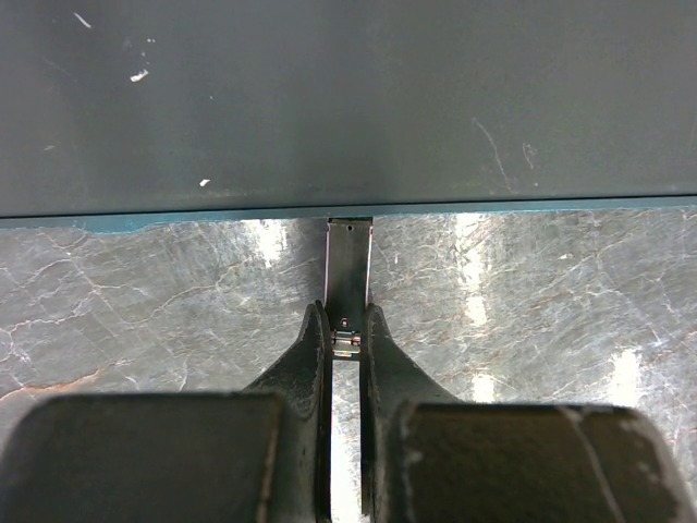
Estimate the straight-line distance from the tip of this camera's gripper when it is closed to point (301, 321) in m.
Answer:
0.021

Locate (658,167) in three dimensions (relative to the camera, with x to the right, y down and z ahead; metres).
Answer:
(0.069, -0.022, 0.096)

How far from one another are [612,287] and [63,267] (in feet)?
0.647

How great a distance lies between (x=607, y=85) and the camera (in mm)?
89

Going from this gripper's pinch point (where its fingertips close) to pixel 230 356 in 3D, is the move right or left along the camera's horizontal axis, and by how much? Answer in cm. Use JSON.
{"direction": "left", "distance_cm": 4.6}

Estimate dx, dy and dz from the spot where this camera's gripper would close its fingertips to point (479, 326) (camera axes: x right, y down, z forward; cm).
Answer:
(4.9, 0.5, 1.2)

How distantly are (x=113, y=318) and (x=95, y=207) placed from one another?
0.074 m

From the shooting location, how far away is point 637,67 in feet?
0.288

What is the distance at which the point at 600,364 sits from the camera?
0.553 ft

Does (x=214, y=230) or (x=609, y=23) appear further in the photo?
(x=214, y=230)

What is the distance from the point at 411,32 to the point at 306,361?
0.236 ft

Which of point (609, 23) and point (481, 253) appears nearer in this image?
point (609, 23)

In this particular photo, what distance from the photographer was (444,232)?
5.77 inches

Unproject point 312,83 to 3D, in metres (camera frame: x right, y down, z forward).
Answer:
(-0.009, -0.037, 0.088)

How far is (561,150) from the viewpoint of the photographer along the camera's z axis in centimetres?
9.4

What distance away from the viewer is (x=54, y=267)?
0.149m

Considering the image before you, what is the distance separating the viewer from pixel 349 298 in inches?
5.51

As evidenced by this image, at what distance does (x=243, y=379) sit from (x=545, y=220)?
12.7 cm

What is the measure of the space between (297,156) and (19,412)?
0.555ft

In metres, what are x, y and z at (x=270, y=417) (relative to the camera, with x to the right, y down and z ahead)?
(-0.007, 0.012, 0.034)

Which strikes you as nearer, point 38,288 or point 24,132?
point 24,132

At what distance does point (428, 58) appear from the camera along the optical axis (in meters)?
0.087

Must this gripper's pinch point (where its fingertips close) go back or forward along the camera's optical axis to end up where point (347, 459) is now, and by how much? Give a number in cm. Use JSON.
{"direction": "back", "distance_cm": 5.0}

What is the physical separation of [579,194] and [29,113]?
122mm

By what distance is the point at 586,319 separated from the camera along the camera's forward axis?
0.161 m
